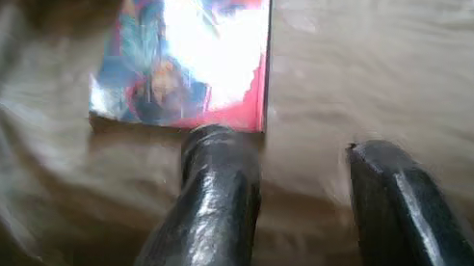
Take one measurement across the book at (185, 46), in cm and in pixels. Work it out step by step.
True size ~ 15.3 cm
Endpoints: (111, 37), (267, 56)
Size in pixels = sqrt((267 - 111)**2 + (56 - 37)**2) = 157 px
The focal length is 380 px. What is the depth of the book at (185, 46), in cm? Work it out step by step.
Distance from the camera = focal length * true size / size in pixels = 380 * 15.3 / 157 = 37.0 cm
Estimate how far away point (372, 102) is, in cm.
38.0
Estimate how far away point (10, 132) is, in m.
0.316
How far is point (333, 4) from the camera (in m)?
0.470
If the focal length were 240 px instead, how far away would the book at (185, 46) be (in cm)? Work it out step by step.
Distance from the camera = focal length * true size / size in pixels = 240 * 15.3 / 157 = 23.4 cm
